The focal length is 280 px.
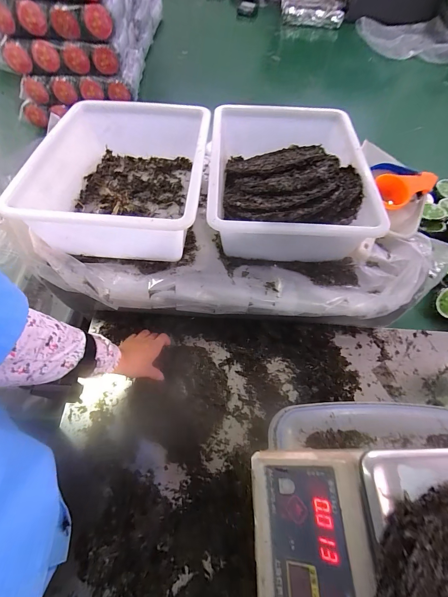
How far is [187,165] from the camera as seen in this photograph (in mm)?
662

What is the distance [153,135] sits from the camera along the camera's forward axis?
638 mm

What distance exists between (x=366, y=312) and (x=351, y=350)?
0.153 meters

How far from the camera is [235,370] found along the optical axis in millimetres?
597

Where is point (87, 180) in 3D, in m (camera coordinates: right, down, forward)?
(-0.288, -0.249, 0.594)

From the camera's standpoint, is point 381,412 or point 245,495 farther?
point 245,495

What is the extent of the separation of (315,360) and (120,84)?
220.8 centimetres

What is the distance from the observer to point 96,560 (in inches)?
17.04

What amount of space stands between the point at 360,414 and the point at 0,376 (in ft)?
1.530

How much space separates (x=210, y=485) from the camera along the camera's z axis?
0.495 m

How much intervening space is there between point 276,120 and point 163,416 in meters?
0.683

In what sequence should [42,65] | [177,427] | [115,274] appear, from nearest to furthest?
[115,274] → [177,427] → [42,65]

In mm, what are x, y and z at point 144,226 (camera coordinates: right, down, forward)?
(-111, -101, 394)

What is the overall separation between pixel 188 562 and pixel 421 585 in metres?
0.373

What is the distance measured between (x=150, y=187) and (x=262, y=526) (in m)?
0.599

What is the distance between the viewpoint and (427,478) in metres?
0.257

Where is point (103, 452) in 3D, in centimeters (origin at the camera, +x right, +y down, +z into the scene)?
(-22.2, 28.2, 51.6)

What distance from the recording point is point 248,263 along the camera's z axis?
1.708 ft

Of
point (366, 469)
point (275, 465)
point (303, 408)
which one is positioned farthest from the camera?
point (303, 408)

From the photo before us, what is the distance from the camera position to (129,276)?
0.481 meters

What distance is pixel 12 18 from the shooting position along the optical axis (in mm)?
1660

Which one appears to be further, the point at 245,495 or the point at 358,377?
the point at 358,377
